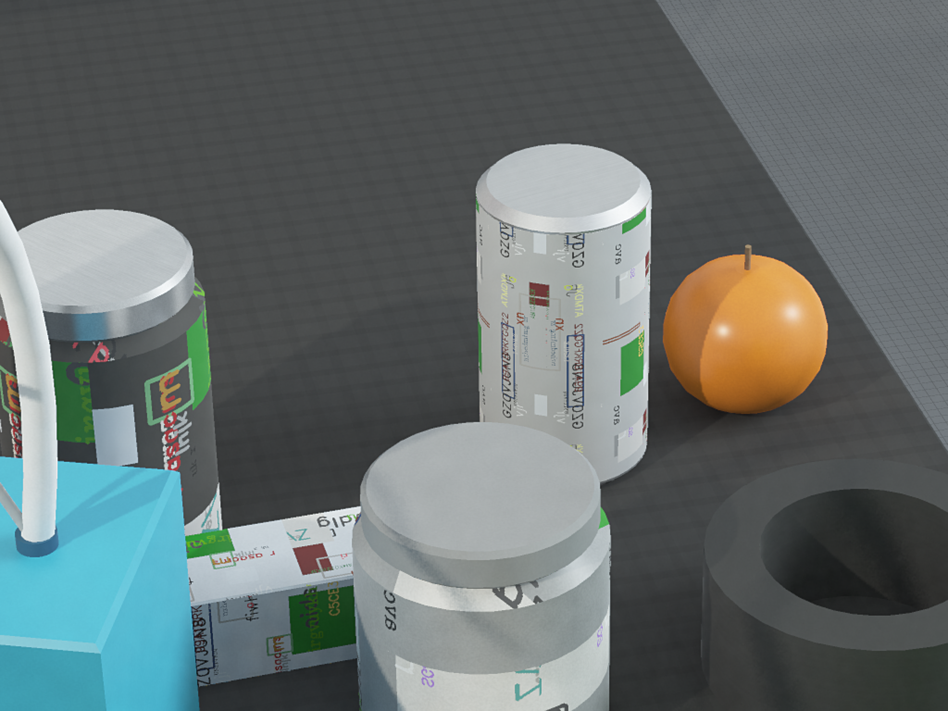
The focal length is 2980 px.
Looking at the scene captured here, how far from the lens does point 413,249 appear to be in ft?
4.342

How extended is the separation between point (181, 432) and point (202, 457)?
0.79 inches

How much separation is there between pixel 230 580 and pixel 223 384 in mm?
192

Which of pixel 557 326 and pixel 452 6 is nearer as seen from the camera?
pixel 557 326

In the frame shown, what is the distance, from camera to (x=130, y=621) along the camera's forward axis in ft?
2.977

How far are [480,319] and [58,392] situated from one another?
0.593 ft

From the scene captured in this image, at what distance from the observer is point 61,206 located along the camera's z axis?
1362 mm

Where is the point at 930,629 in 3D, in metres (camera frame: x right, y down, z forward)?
(0.154, 0.092, 1.004)

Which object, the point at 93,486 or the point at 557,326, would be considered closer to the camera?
the point at 93,486

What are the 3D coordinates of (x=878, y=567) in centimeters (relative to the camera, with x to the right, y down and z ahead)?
(14.8, 7.7, 109.2)

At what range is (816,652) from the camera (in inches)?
39.39

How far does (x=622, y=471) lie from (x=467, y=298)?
6.12 inches

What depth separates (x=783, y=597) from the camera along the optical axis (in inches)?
40.17

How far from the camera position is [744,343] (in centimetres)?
116.8

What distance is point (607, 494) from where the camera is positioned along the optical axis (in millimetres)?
1159

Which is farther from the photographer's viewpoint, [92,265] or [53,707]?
[92,265]

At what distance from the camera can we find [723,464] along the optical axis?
3.856 ft
